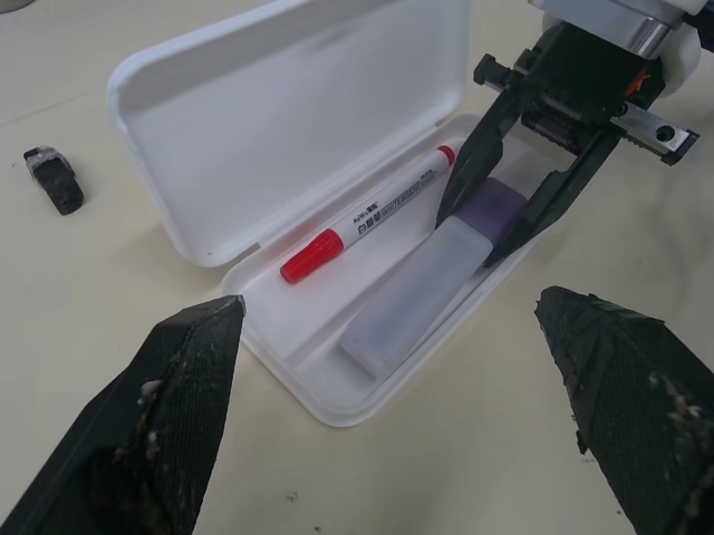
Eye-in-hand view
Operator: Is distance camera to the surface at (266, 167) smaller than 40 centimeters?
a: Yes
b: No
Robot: a
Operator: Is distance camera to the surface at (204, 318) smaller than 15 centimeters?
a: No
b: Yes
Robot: b
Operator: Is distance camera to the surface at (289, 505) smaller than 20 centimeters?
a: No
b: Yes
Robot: b
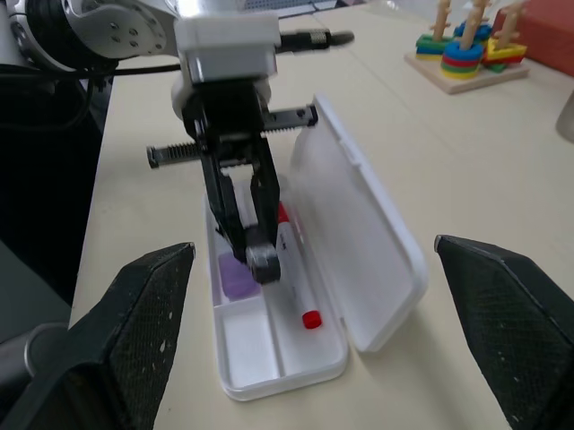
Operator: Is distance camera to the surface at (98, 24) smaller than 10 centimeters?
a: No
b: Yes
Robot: a
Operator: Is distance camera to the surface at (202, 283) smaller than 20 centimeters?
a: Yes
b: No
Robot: b
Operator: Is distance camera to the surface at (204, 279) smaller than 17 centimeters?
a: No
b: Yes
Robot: a
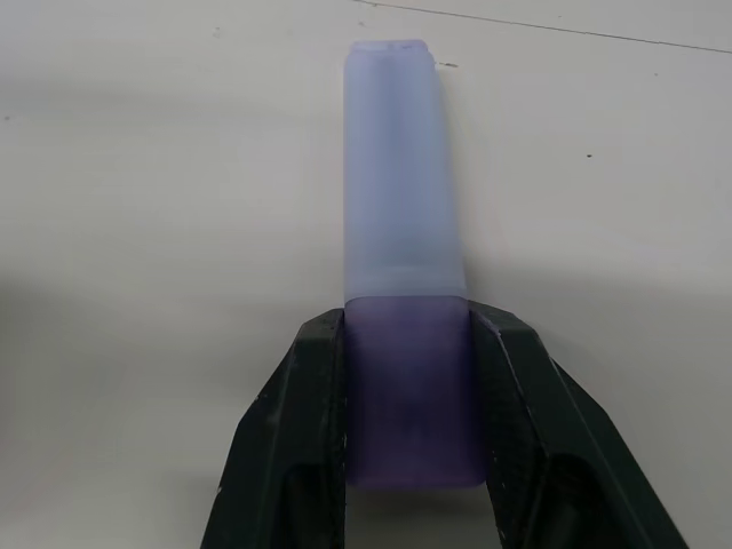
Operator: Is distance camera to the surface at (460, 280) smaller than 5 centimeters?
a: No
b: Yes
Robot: a
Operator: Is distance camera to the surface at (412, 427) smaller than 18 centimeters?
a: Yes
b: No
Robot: a
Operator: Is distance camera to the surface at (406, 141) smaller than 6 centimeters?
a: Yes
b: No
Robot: b
